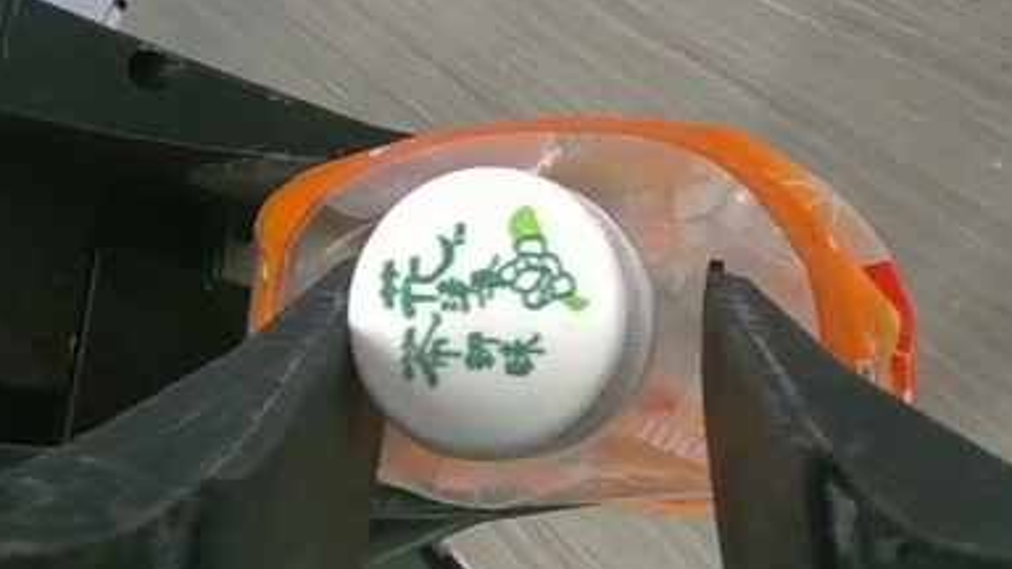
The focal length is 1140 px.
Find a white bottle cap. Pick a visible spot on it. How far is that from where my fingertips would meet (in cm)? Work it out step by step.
Where the fingertips would meet: at (541, 296), depth ≈ 14.9 cm
White bottle cap: at (499, 288), depth ≈ 11.4 cm
Forward = object depth − fingertip depth = 11.4 − 14.9 = -3.5 cm
Right of the fingertips ≈ -0.3 cm
Down from the fingertips ≈ -0.5 cm
Total distance = √(forward² + right² + down²) = √((-3.5)² + (-0.3)² + (-0.5)²) = 3.5 cm
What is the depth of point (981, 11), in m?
0.398
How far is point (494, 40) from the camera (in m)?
0.527
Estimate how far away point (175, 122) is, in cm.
18.7
